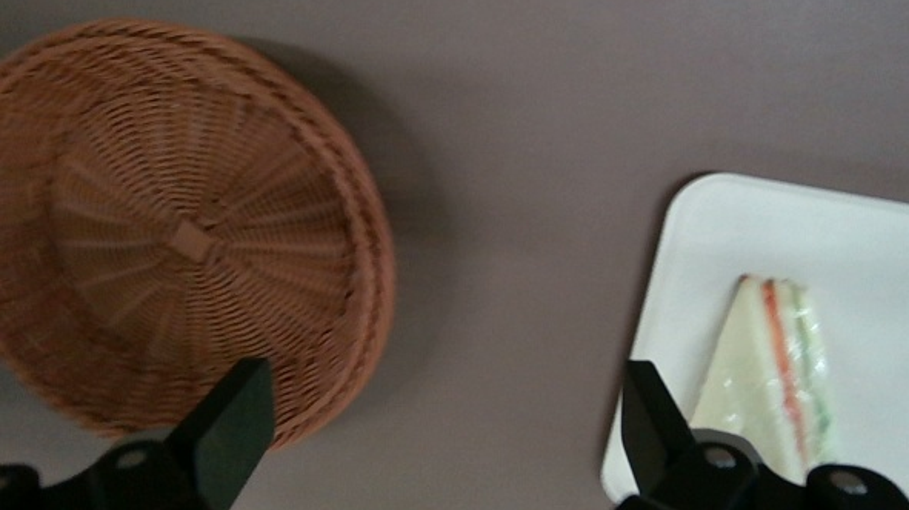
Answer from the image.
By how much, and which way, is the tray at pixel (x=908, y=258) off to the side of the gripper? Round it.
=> right 28 centimeters
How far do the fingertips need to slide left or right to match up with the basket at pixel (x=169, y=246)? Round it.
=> left 21 centimeters
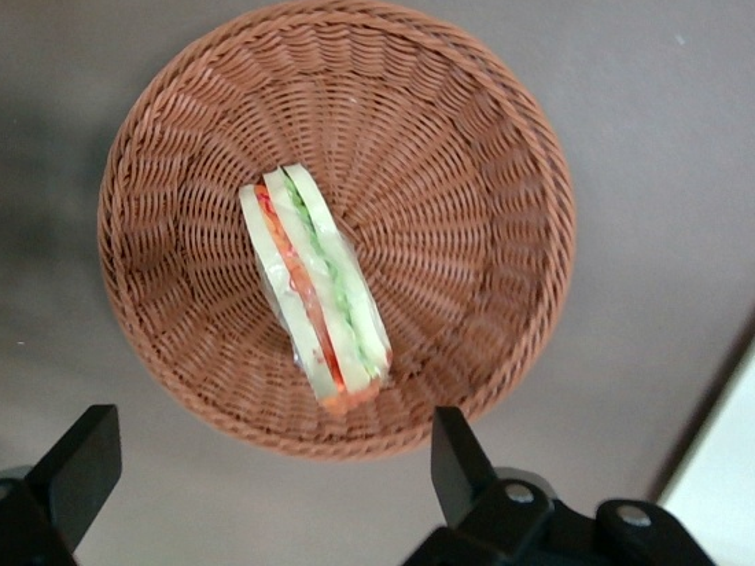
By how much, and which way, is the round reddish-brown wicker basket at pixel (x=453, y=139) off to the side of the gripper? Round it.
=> right 10 centimeters
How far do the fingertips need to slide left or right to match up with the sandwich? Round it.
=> right 1 centimeter
